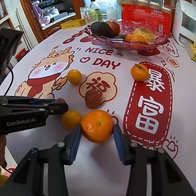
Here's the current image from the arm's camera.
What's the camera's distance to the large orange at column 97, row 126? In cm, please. 10.8
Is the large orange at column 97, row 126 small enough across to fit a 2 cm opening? no
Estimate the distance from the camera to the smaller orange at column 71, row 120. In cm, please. 13.9
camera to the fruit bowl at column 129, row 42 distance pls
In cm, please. 15.9
